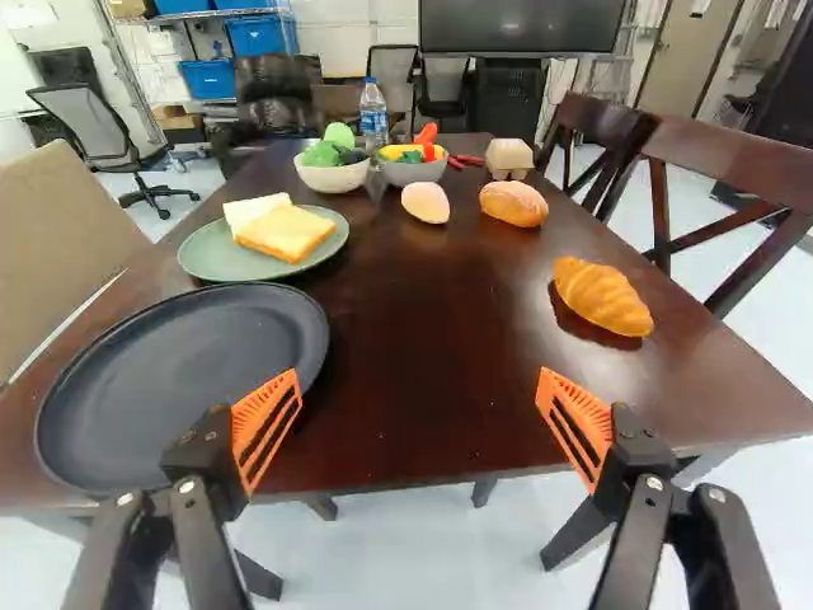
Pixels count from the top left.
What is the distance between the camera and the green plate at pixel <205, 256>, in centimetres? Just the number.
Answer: 44
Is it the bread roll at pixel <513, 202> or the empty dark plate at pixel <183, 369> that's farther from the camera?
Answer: bread roll
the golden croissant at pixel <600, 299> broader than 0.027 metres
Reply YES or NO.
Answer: YES
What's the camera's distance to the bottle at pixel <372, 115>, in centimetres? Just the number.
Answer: 65
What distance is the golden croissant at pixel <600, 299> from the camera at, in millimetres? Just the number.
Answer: 340
